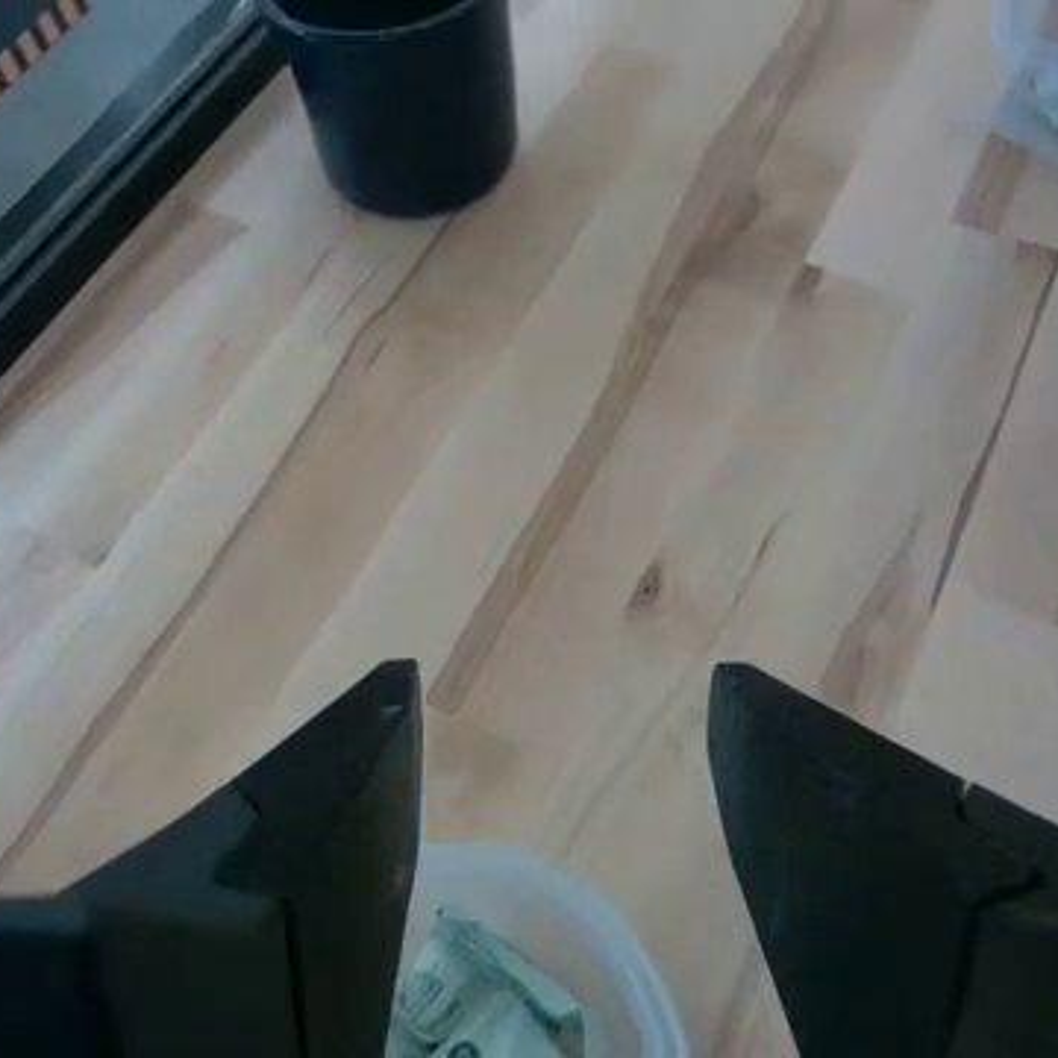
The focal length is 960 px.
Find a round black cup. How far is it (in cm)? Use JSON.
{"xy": [398, 60], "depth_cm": 34.2}
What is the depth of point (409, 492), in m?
0.343
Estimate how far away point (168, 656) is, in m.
0.323
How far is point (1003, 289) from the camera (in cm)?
35.5
